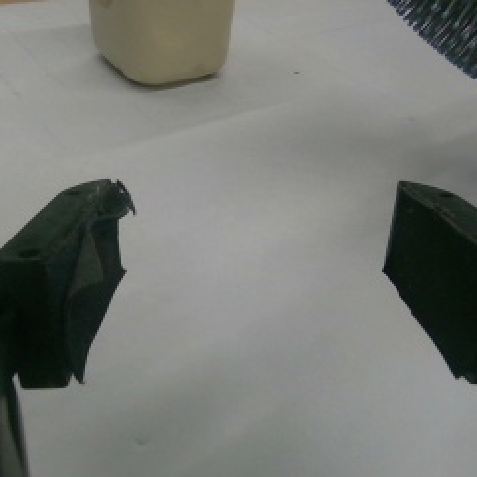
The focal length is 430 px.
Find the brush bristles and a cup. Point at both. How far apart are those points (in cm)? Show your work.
Brush bristles: at (476, 40), depth ~ 18.2 cm
Cup: at (159, 36), depth ~ 26.9 cm
Gap across the image ~ 15.5 cm
Depth gap = 26.9 - 18.2 = 8.7 cm
Straight-line distance = sqrt(gap across the image**2 + depth gap**2) = sqrt(15.5**2 + 8.7**2) = 17.8 cm
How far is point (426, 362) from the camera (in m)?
0.172
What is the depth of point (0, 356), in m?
0.063
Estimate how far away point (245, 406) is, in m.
0.149
